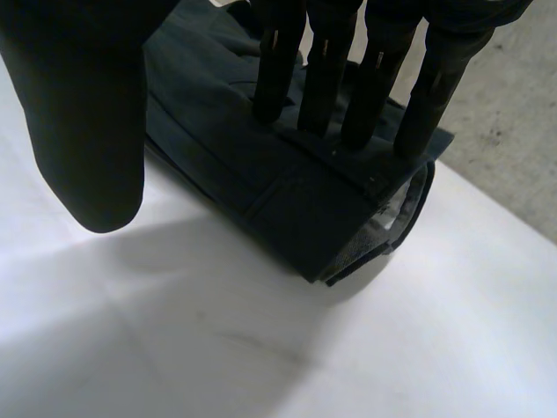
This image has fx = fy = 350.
> Compute the depth difference, point (459, 345) minus point (165, 297). In cm, please. A rough figure will do. Leave out the unit.
6
> Along the viewing direction, how far away is point (49, 339), in cm? A rough figure will do. Leave out the unit.
16
> Roughly how far is point (91, 381) from point (109, 316) in the actual scene, in cm? A rough figure will do. Leave out the unit.
3
> Measure point (459, 345) to point (165, 297), straight line. In cm, please. A rough figure will do. Leave out the unit.
21
> Next: point (487, 199) or point (109, 316), which is closer to the camera?
point (109, 316)
> What's the depth to point (91, 381), in cm? A rough figure will do. Leave out the unit.
16
> camera to point (25, 275) distance pls
In cm, please. A rough figure will do. Leave out the unit.
18
> Estimate how far point (49, 339) lies from point (25, 275) in the physical scene. In cm, please. A rough figure will do. Leave out the unit.
4
